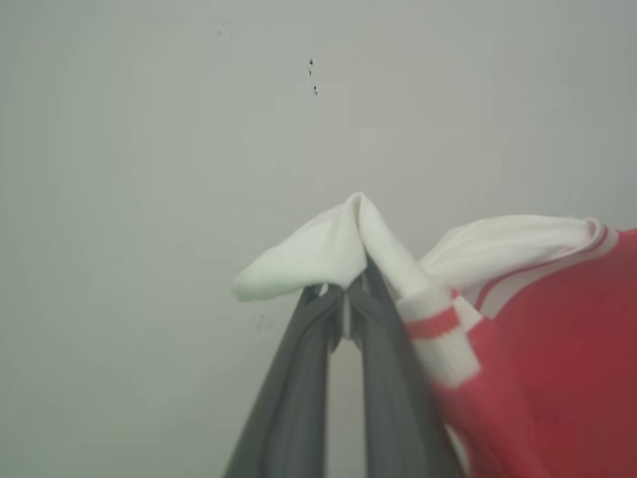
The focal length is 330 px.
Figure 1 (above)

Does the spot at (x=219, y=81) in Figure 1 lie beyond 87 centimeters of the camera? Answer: no
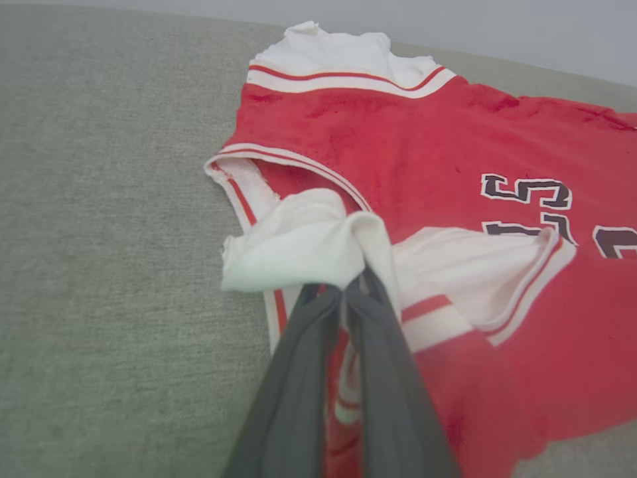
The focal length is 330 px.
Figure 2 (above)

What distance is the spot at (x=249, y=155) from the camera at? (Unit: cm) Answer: 17.4 centimeters
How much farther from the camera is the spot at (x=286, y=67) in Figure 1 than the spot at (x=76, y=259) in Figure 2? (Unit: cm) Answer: 27.2 centimeters
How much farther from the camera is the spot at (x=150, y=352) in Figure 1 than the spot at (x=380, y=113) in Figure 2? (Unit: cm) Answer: 16.0 centimeters
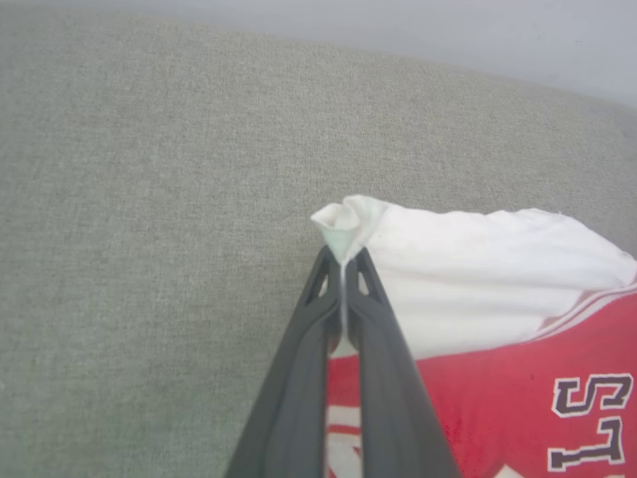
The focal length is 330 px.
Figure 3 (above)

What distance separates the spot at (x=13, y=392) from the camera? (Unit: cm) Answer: 16.1 centimeters
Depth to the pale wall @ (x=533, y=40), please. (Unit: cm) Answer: 43.3 centimeters
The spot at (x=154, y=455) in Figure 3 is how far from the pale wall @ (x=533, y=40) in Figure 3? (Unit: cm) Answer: 62.3 centimeters
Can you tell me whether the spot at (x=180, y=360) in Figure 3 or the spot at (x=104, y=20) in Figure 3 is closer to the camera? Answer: the spot at (x=180, y=360) in Figure 3
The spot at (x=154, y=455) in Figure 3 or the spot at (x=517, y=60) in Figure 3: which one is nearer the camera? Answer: the spot at (x=154, y=455) in Figure 3
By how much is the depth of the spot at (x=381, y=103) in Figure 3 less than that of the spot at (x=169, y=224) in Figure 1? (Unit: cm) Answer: 9.7 centimeters
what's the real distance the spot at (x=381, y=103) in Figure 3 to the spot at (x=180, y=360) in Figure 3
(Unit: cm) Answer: 23.7 centimeters
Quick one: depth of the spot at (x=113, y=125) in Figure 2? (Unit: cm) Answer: 19.6 centimeters
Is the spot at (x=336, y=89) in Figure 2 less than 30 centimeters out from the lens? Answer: yes
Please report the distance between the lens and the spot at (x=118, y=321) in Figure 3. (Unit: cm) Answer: 17.7 centimeters
